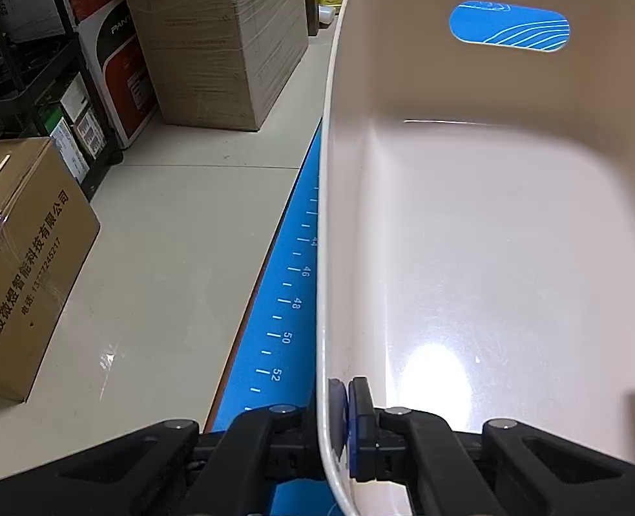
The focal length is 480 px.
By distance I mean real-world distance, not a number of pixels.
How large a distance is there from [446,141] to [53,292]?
0.717 m

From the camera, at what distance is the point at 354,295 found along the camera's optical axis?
227mm

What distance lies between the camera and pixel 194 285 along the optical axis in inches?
31.59

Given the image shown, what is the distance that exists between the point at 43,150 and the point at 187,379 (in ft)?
1.477

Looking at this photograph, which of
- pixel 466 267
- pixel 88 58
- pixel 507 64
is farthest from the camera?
pixel 88 58

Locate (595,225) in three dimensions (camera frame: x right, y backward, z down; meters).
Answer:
(0.168, -0.257, -0.021)

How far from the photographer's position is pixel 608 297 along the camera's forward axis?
0.749 ft

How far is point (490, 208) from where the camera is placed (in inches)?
10.60

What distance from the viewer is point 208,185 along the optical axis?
0.938m

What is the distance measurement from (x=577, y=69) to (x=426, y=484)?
0.301 meters

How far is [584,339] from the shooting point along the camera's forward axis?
0.709ft

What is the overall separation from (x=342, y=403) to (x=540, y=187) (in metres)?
0.225

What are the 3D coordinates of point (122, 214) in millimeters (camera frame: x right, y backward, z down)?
(-392, -910, -89)

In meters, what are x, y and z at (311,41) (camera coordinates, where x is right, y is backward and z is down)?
(-0.023, -1.232, -0.597)

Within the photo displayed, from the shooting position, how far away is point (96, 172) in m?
0.942

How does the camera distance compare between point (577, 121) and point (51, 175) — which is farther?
point (51, 175)

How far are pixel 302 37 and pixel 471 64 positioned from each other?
0.958 metres

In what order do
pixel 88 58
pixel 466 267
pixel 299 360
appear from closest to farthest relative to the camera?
1. pixel 299 360
2. pixel 466 267
3. pixel 88 58

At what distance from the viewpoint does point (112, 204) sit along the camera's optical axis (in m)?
0.930

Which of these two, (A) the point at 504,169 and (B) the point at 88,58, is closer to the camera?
(A) the point at 504,169

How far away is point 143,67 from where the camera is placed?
3.247 feet

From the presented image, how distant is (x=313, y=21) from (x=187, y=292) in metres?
0.838

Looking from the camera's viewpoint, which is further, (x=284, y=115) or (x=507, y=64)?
(x=284, y=115)
